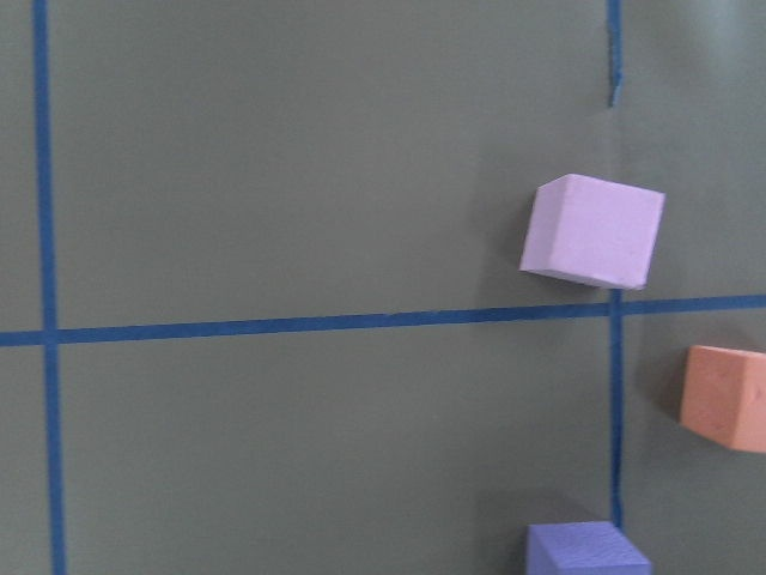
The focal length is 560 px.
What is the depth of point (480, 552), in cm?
40.6
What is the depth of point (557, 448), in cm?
40.7
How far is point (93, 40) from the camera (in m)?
0.379
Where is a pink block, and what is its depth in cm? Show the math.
Position in the image: (591, 234)
Opposite edges: (532, 218), (653, 245)
Size in pixels = sqrt((653 - 532)^2 + (245 - 218)^2) = 124 px
Physical size ≈ 7.7 cm
Depth = focal length * physical size / size in pixels = 560 * 7.7 / 124 = 34.8 cm
